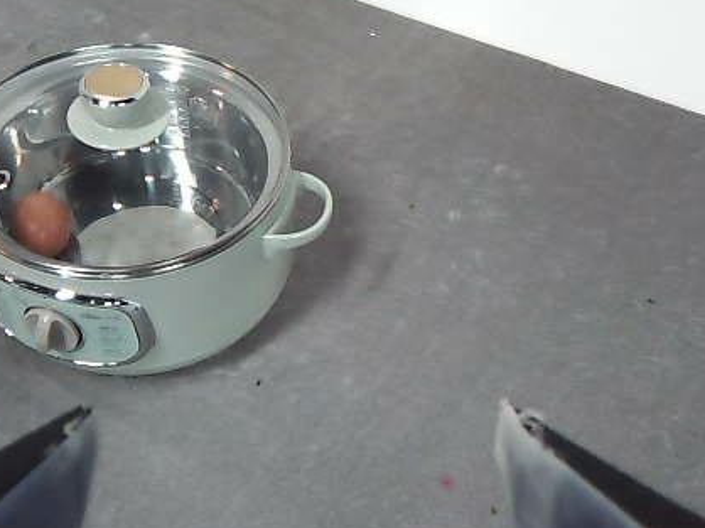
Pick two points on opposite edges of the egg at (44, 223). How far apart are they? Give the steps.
Physical span: about 4.8 cm
Edge pixels: (13, 217), (73, 229)
Apparent span = sqrt((73 - 13)^2 + (229 - 217)^2) = 61 px
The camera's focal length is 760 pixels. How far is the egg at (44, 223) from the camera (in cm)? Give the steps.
Distance = focal length * physical span / apparent span = 760 * 4.8 / 61 = 59.8 cm
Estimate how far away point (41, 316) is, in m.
0.491
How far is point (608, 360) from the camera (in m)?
0.613
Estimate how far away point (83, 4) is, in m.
0.858
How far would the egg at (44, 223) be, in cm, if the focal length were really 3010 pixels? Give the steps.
Distance = focal length * physical span / apparent span = 3010 * 4.8 / 61 = 236.9 cm
